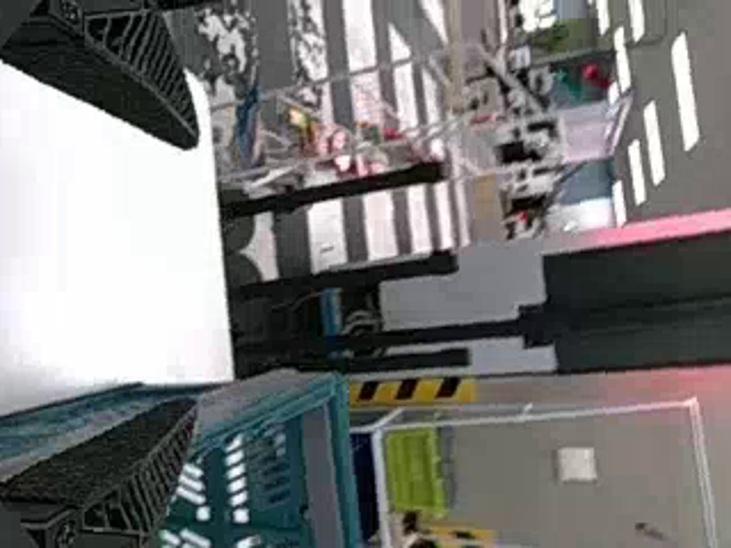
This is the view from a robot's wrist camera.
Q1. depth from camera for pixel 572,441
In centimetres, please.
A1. 194.4 centimetres

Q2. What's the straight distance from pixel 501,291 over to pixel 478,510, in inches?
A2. 37.5 inches

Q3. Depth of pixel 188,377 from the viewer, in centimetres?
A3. 61.2 centimetres

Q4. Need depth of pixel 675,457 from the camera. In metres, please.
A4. 1.789 metres

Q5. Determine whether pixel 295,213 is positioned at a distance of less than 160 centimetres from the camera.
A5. no

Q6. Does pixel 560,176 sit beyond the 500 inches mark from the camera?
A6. no

